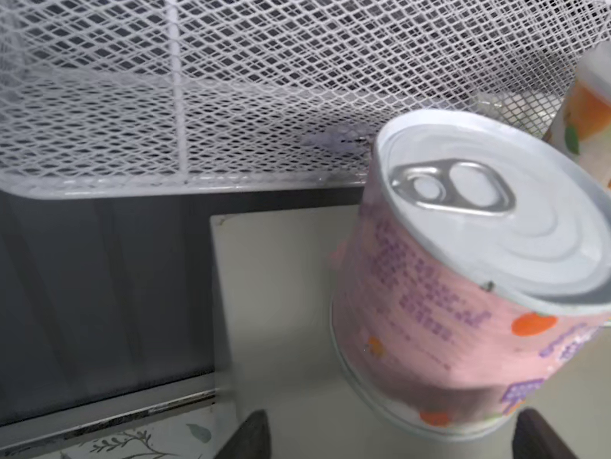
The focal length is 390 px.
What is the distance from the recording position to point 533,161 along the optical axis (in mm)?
110

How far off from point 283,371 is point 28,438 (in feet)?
1.432

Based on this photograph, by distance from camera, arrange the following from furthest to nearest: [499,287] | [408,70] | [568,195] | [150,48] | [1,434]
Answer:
[1,434], [408,70], [150,48], [568,195], [499,287]

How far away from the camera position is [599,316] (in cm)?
7.2

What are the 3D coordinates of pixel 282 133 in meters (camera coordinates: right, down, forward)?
(-0.008, -0.038, 0.169)

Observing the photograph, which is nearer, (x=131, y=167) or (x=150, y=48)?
(x=150, y=48)

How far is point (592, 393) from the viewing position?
0.407 ft

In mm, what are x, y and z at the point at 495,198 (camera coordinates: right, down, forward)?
(50, -8, 94)

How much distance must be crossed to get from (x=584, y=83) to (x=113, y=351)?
0.463 metres

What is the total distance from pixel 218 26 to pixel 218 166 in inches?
2.09

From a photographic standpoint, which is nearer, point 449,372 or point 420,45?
point 449,372

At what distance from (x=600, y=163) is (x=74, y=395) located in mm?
526

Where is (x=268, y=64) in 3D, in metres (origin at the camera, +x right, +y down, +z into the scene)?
(-0.012, -0.057, 0.146)

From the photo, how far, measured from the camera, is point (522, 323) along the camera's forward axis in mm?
74

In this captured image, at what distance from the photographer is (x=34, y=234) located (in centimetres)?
33.4

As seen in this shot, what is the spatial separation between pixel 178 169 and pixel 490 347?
0.440 ft

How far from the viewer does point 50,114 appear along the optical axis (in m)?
0.149

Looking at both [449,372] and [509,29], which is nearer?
[449,372]

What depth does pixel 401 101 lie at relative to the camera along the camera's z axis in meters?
0.173

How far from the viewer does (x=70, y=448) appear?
1.436 feet

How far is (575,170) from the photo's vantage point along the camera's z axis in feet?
0.349

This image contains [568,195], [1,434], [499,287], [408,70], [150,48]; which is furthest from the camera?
[1,434]

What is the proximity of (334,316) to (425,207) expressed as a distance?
57 mm
